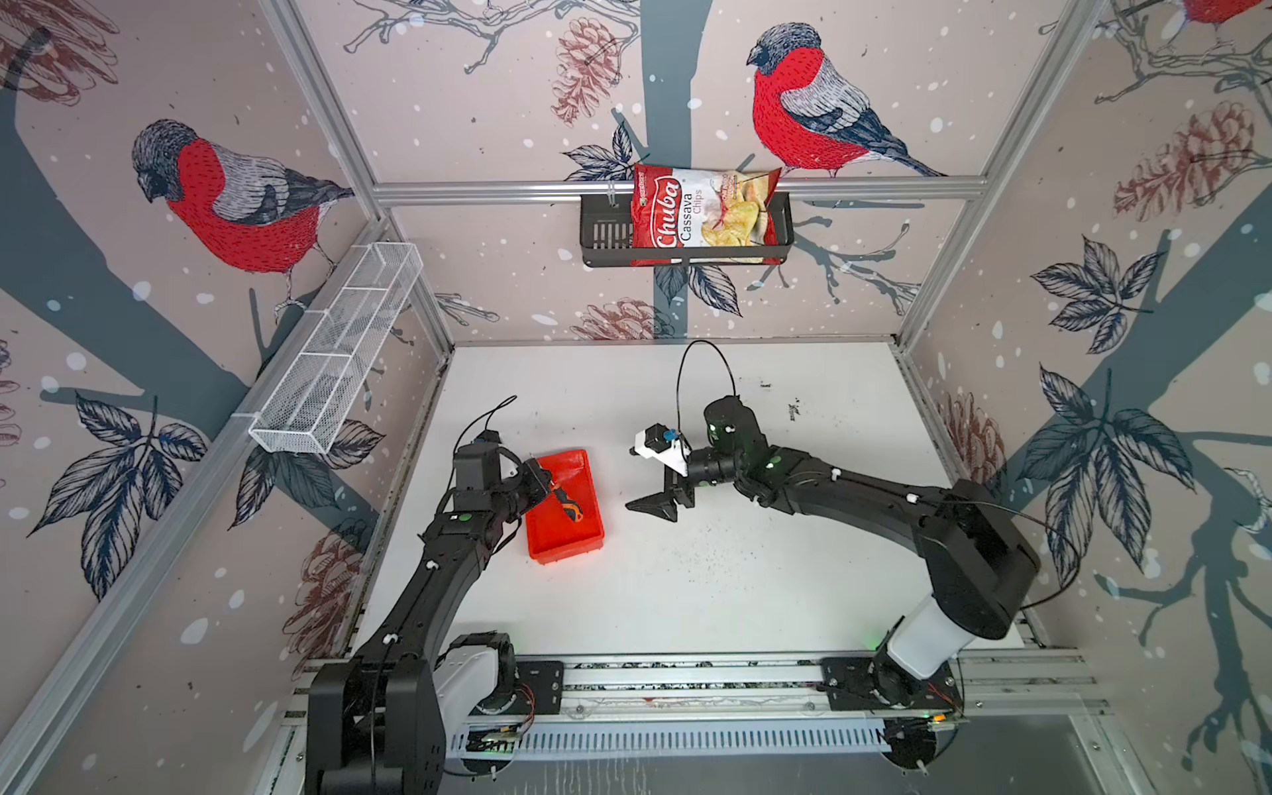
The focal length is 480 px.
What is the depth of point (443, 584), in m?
0.514
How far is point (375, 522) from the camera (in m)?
0.979
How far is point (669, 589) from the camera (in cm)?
86.0
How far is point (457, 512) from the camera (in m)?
0.661
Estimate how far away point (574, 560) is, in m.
0.880
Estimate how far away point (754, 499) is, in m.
0.648
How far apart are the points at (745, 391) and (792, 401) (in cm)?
10.9
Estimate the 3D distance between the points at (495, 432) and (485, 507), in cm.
17.3
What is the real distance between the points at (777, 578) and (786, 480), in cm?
33.6
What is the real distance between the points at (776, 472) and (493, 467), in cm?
39.3
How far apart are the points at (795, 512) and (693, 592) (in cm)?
32.6
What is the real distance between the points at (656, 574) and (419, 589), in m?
0.458
